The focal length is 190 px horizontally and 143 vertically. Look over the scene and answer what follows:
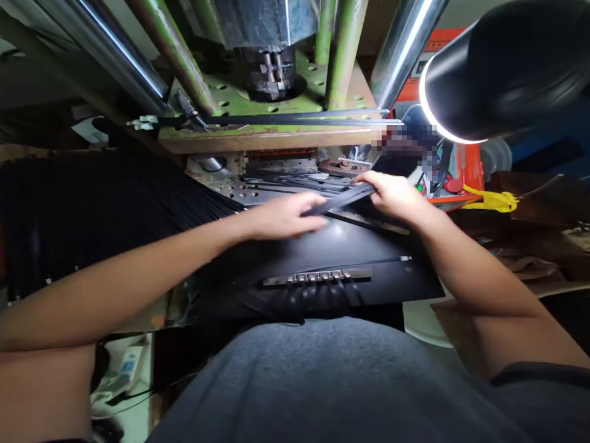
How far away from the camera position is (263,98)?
0.27 meters

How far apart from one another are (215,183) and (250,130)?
232mm

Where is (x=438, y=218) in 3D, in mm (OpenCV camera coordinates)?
(190, -5, 240)

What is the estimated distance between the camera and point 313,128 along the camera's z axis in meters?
0.22

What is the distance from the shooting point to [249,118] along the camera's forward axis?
0.23m

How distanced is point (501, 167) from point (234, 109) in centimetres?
129.9

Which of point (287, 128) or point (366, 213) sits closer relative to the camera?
point (287, 128)

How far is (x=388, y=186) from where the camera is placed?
25.7 cm

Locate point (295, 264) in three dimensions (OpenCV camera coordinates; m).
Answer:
(0.002, 0.100, 0.339)

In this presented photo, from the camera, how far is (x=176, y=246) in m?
0.19

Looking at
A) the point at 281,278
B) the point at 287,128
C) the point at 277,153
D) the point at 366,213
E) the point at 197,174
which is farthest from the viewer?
the point at 197,174

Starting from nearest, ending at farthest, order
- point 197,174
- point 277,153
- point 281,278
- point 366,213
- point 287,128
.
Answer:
1. point 287,128
2. point 281,278
3. point 366,213
4. point 277,153
5. point 197,174

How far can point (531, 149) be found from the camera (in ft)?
2.81

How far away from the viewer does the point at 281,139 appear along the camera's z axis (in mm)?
226

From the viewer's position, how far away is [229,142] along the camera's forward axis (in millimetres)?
226

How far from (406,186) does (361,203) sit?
0.11 meters

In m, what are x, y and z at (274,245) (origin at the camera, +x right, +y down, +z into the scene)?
(-0.035, 0.057, 0.345)

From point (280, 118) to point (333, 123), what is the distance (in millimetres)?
63

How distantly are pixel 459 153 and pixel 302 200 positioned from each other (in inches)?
18.75

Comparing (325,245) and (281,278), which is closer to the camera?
(281,278)

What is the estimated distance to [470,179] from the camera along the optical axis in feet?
1.44

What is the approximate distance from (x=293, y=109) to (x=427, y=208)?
24.0cm

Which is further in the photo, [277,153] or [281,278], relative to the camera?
[277,153]
